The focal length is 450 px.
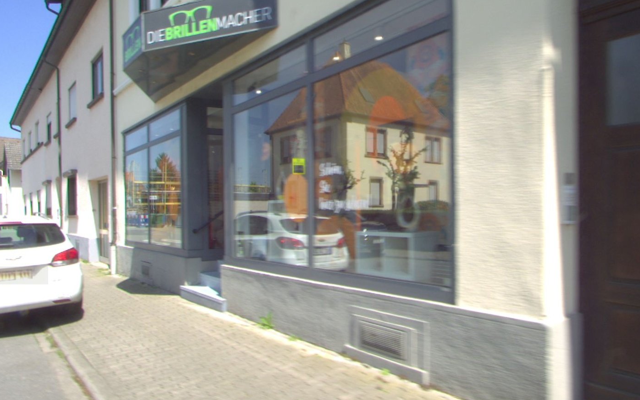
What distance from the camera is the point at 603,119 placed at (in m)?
2.91

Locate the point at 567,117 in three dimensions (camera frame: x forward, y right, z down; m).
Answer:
(2.90, 1.61, -0.51)

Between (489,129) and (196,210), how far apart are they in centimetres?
562

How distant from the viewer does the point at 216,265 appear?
7.77 metres

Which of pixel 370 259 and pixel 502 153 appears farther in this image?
pixel 370 259

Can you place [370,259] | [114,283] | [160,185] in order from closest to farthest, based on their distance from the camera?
[370,259] → [114,283] → [160,185]

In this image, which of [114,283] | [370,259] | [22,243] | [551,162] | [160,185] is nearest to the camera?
[551,162]

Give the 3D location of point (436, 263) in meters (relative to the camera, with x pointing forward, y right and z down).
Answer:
(4.13, 1.09, 0.57)

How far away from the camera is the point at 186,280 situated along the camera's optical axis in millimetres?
7543

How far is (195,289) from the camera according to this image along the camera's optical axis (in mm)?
7352

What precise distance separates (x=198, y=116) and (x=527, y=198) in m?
6.06

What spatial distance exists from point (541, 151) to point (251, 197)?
14.5ft

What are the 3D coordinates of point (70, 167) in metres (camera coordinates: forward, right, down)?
(16.43, -8.89, -1.12)

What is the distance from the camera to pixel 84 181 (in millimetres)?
14612

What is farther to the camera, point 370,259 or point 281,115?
point 281,115

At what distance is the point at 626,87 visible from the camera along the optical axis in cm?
356

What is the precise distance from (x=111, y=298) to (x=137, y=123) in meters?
3.80

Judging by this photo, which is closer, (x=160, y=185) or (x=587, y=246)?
(x=587, y=246)

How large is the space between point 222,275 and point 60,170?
15.1 m

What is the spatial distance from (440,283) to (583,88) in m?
1.82

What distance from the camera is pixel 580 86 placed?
9.80ft

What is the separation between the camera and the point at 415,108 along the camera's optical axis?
15.3 ft

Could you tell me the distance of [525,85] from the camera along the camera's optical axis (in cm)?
294
